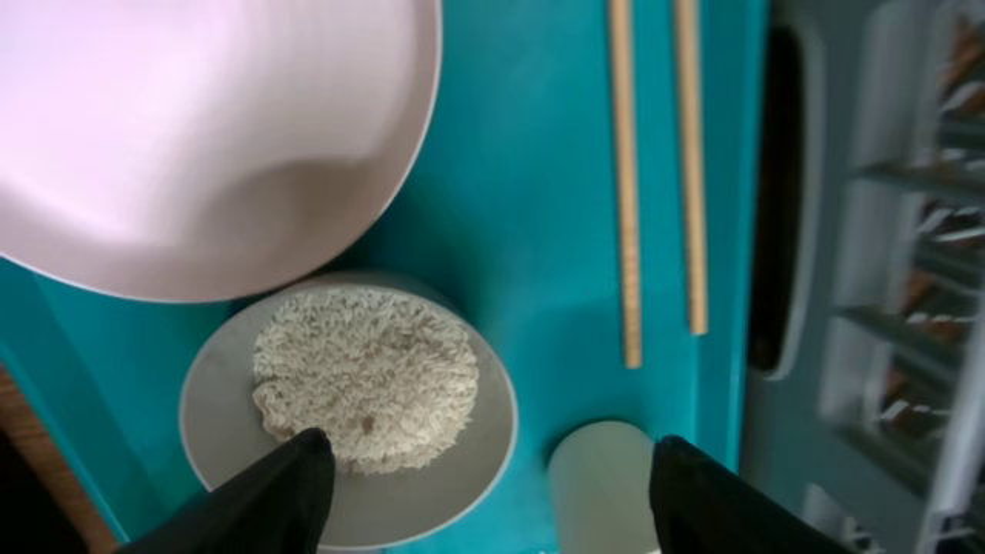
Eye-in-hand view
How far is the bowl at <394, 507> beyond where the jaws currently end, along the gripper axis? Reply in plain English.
About 79 millimetres along the axis.

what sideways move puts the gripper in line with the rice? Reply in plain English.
Approximately 56 millimetres left.

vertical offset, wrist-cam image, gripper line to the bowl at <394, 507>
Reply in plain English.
Move 112 millimetres down.

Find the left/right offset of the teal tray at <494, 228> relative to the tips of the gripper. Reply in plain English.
Roughly 1 millimetre right for the teal tray.

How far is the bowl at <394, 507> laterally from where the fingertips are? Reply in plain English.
Close to 42 millimetres left.

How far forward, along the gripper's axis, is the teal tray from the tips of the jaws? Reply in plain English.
I'd say 128 millimetres.

